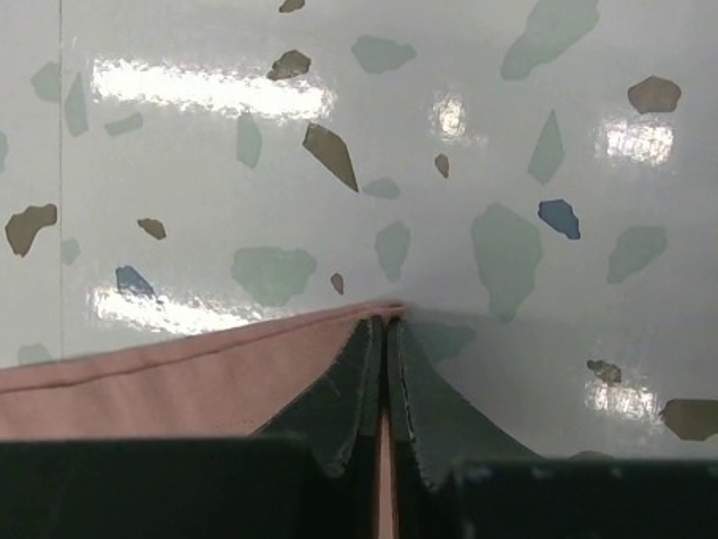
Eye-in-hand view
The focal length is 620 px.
Is the gap between the camera and pixel 302,373 smaller than 26 centimetres? Answer yes or no.
Yes.
How far back from the lens is pixel 158,432? I need it in centimetres. Number only.
17.5
Give me the difference in range between pixel 334,350 and pixel 589,531, the first being farther. I need it in centimetres. Number only.
12.6
Which lies at the greater depth: the pink hem at 109,394 or pixel 641,313?
pink hem at 109,394
What's the range from the camera to pixel 388,199? I need it in centimetres. Number only.
14.5
